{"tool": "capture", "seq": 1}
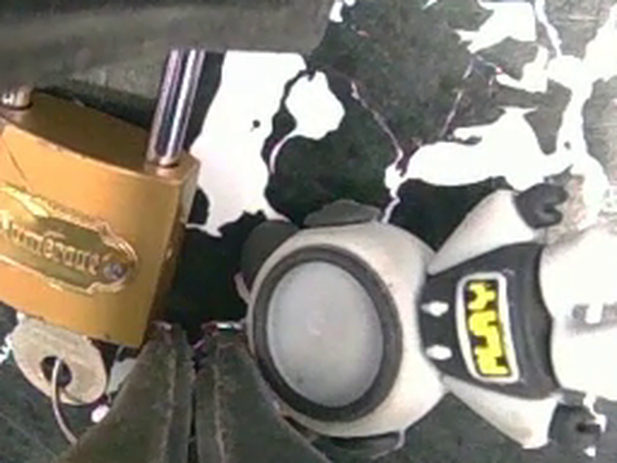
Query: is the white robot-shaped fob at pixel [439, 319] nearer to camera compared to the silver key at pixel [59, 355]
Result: Yes
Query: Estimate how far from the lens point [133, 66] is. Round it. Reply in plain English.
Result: Estimated at 5 inches.
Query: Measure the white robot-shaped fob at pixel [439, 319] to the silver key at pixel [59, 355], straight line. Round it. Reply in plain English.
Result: It comes to 2 inches.
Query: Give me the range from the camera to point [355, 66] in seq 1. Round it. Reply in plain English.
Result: I'd estimate 5 inches.
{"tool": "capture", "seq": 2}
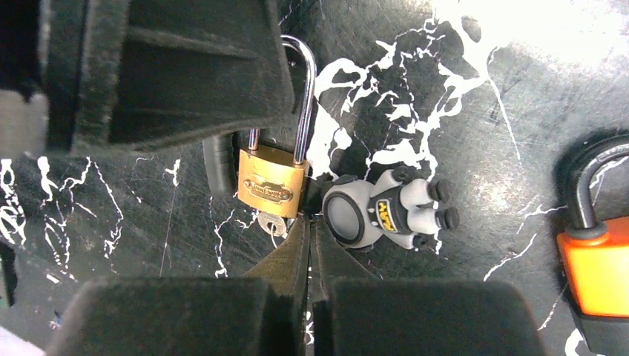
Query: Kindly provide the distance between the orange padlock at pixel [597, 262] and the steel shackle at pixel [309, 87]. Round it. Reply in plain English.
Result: 5 inches
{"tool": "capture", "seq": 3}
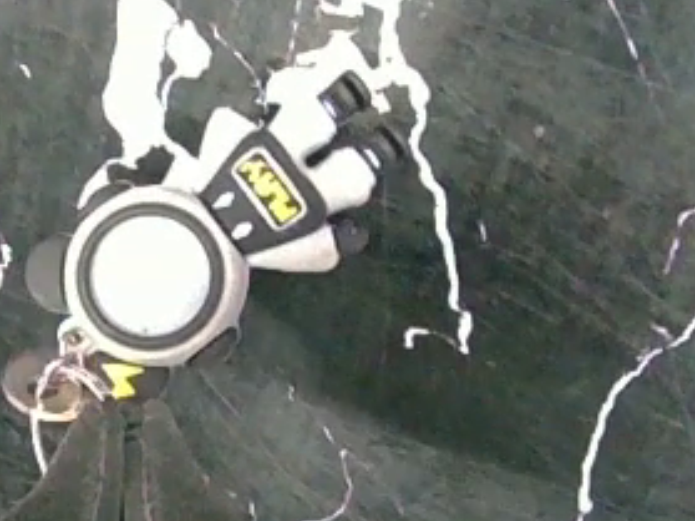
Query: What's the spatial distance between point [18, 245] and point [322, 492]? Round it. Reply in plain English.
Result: About 3 inches, straight-line.
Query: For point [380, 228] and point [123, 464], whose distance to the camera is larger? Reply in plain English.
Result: That would be point [380, 228].
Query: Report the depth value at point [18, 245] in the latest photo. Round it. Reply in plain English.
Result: The depth is 8 inches.
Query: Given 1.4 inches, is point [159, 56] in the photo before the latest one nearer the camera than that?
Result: No
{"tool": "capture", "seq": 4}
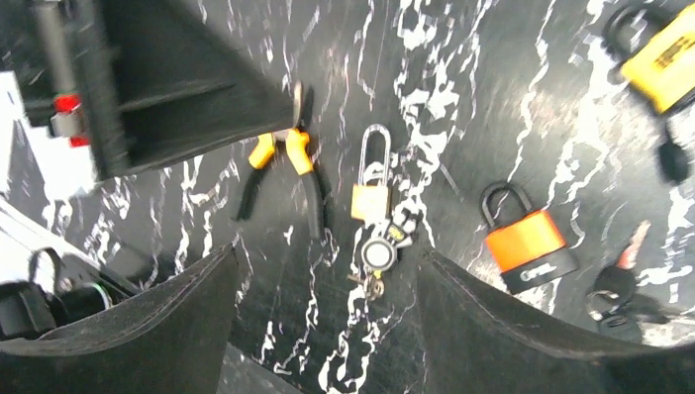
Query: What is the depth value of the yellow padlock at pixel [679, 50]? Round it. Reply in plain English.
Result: Around 9 inches.
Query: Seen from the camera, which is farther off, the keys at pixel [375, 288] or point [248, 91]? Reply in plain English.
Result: The keys at pixel [375, 288] lies farther out.
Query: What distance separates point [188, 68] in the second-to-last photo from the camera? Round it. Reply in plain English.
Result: Around 7 inches.
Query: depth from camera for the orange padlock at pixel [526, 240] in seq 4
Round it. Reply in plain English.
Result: 11 inches.
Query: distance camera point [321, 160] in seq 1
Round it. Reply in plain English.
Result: 5 inches, roughly.
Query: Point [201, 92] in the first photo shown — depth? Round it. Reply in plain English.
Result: It's roughly 5 inches from the lens.
